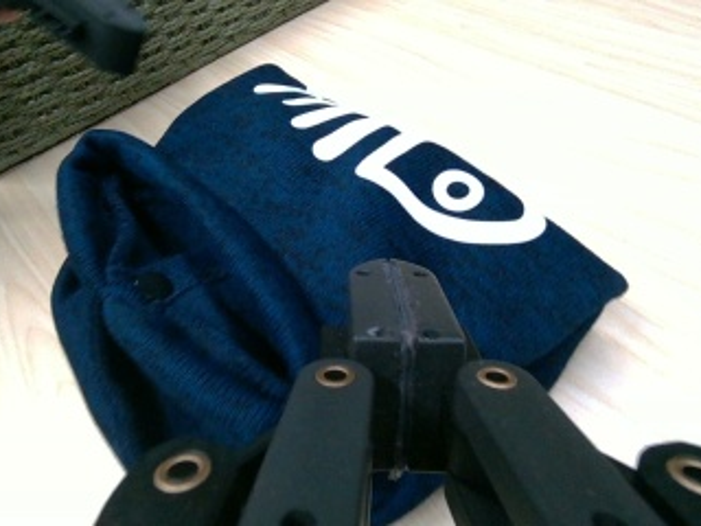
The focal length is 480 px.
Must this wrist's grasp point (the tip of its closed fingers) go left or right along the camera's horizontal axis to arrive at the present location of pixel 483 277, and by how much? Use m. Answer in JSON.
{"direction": "right", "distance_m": 0.041}

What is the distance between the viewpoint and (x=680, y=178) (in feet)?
0.788

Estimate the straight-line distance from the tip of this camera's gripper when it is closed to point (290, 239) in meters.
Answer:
0.072

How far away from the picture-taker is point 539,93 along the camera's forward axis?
29.8 centimetres

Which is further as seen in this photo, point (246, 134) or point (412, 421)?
point (246, 134)

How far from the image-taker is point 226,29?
376mm

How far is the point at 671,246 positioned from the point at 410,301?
0.185 m

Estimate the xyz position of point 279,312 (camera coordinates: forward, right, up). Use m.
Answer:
(0.143, -0.022, -0.015)

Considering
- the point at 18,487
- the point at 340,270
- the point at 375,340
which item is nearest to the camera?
the point at 375,340

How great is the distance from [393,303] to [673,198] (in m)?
0.211

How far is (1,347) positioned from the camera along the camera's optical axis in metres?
0.235

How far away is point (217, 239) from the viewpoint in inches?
6.45

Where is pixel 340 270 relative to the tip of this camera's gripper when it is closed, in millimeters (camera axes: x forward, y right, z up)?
(54, -10, 4)

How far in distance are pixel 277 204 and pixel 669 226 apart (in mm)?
181

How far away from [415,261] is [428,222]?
0.017 meters

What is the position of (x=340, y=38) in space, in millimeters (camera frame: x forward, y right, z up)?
(374, -8, 177)

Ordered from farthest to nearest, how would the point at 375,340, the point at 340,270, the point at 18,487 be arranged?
the point at 18,487
the point at 340,270
the point at 375,340

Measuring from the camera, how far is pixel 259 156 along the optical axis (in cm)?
20.6

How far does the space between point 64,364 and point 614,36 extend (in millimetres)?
390

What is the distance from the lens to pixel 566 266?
17.2cm

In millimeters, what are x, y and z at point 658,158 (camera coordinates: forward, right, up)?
(250, 160, 54)

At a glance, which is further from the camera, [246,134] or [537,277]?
[246,134]

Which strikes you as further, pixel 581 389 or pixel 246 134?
pixel 246 134

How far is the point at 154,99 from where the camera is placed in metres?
0.361

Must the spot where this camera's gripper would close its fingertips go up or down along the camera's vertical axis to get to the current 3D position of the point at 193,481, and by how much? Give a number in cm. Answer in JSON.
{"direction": "down", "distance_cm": 1.9}

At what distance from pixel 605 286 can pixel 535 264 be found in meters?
0.025

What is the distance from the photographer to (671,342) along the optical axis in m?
0.190
